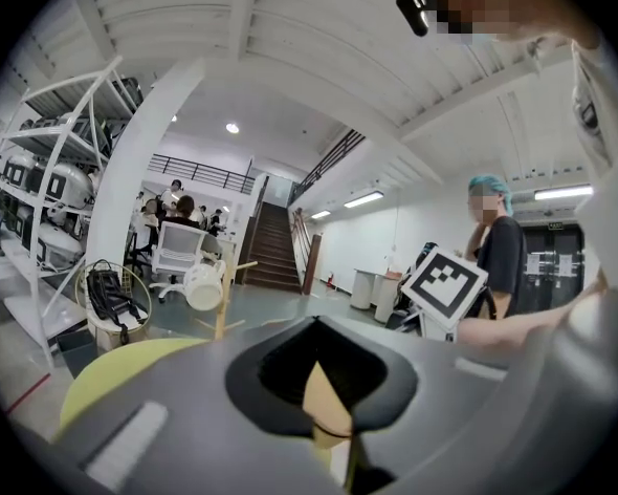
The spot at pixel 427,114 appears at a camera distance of 1.10 m.
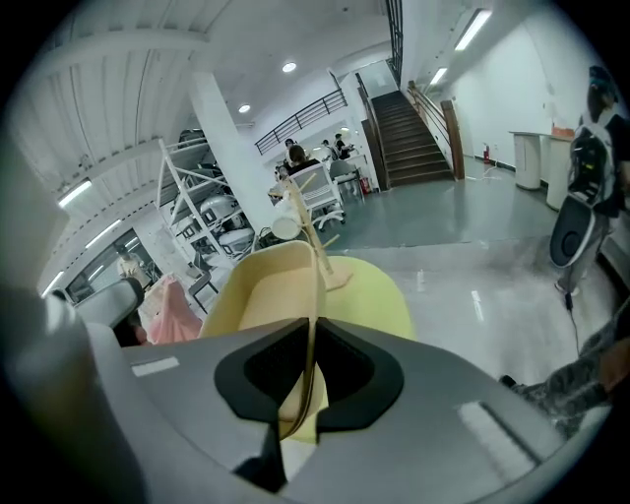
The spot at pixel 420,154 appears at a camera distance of 2.24 m.
